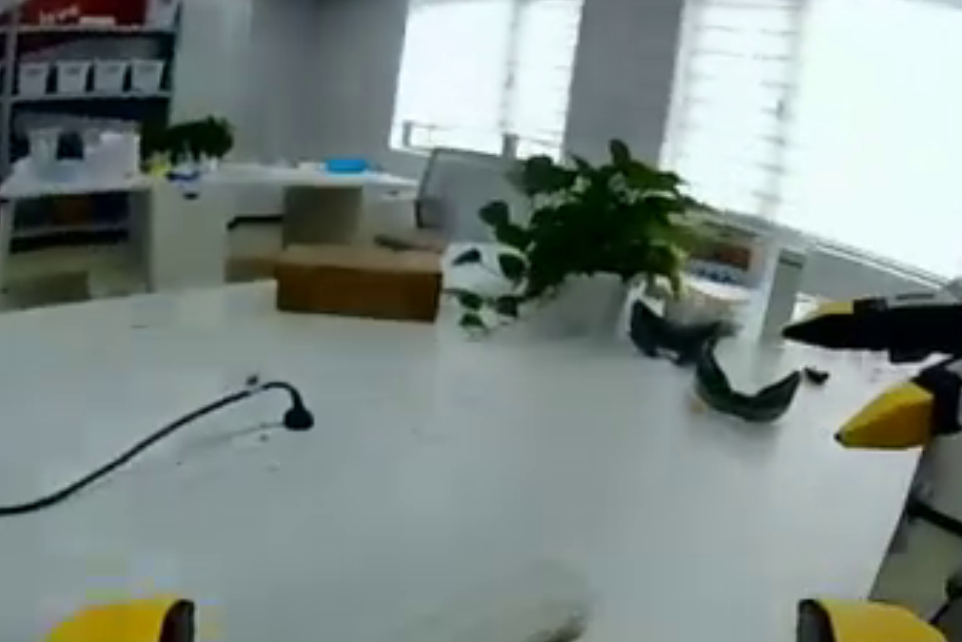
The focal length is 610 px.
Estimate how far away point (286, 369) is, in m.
0.82
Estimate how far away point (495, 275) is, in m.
1.11
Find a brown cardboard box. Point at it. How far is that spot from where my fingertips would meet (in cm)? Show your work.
Where the fingertips would meet: pixel (507, 564), depth ~ 12.4 cm
Brown cardboard box: pixel (335, 281), depth ~ 105.1 cm
Forward = object depth - fingertip depth = 105.1 - 12.4 = 92.7 cm
Right of the fingertips ~ -32.8 cm
Down from the fingertips ~ -14.1 cm
Straight-line distance = sqrt(forward**2 + right**2 + down**2) = sqrt(92.7**2 + (-32.8)**2 + (-14.1)**2) = 99.3 cm
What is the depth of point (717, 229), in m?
2.10
